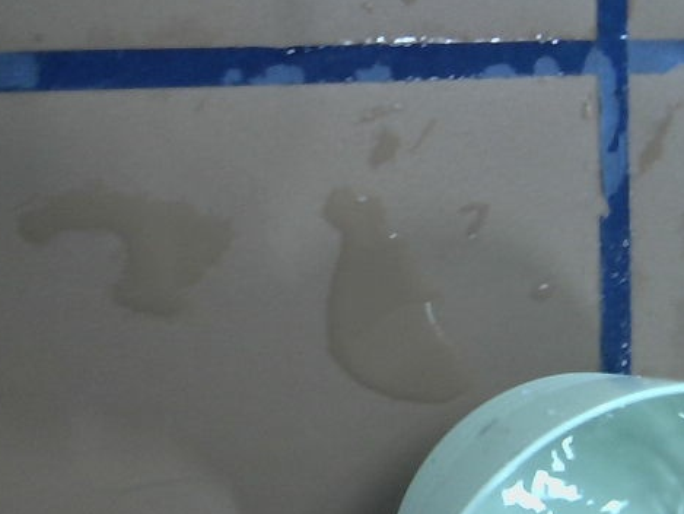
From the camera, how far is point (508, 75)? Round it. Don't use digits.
Eight inches
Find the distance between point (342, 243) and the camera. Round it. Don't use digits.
Seven inches
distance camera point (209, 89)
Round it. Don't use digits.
Seven inches
